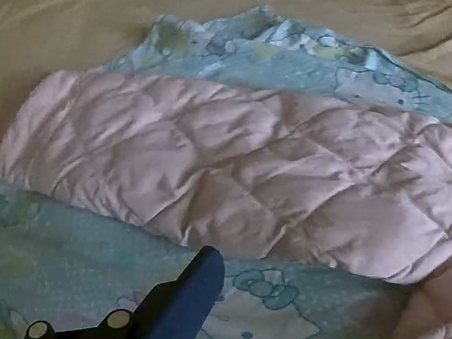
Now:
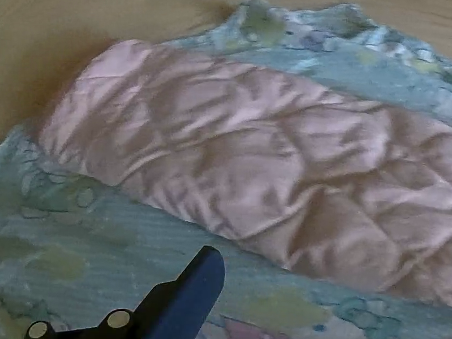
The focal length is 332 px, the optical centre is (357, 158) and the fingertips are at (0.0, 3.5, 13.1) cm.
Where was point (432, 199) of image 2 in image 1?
[310, 168]
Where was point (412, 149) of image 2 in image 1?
[298, 127]
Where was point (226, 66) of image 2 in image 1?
[135, 81]
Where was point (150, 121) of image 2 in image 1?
[74, 136]
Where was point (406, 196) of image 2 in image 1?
[283, 168]
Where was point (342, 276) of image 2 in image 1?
[226, 245]
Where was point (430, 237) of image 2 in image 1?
[305, 202]
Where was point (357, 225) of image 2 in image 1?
[236, 198]
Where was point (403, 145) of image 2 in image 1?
[290, 124]
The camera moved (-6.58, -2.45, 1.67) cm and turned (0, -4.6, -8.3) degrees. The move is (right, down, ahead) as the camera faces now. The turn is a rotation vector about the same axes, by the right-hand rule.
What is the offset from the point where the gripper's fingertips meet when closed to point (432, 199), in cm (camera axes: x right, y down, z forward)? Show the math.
Same point in image 1: (310, 168)
Lens distortion: small
Without the rotation = (310, 168) rotated by (0, 4.6, 8.3) degrees = (336, 163)
Disparity in x = 336 - 432 = -96 px
Pixels from centre = 336 - 357 = -21 px
Depth = (focal length * move right - pixels from centre * move ahead) / disparity = (332 * (-6.58) - (-21) * 1.67) / (-96) = (-2184.56 - (-35.07)) / (-96) = -2149.49 / (-96) = 22.4 cm
Right of the camera: about 5.2 cm
Down from the camera: about 2.9 cm
Offset = (right, down, depth) - fingertips = (5.2, 2.9, 22.4) - (0.0, 3.5, 13.1) = (5.2, -0.6, 9.3) cm
Would closing now pinch that exact spot? no
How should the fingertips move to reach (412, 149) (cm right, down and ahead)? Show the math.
Same point in image 1: (298, 127)
Lens distortion: small
Without the rotation = (298, 127) rotated by (0, 4.6, 8.3) degrees = (330, 121)
Disparity in x = 330 - 412 = -82 px
Pixels from centre = 330 - 357 = -27 px
Depth = (focal length * move right - pixels from centre * move ahead) / disparity = (332 * (-6.58) - (-27) * 1.67) / (-82) = (-2184.56 - (-45.09)) / (-82) = -2139.47 / (-82) = 26.1 cm
Right of the camera = (x - centre x) * depth / focal length = (412 - 357) * 26.1 / 332 = 4.3 cm
Down from the camera = (y - centre y) * depth / focal length = (149 - 158) * 26.1 / 332 = -0.7 cm
Offset = (right, down, depth) - fingertips = (4.3, -0.7, 26.1) - (0.0, 3.5, 13.1) = (4.3, -4.2, 13.0) cm
Would closing now pinch that exact spot? no
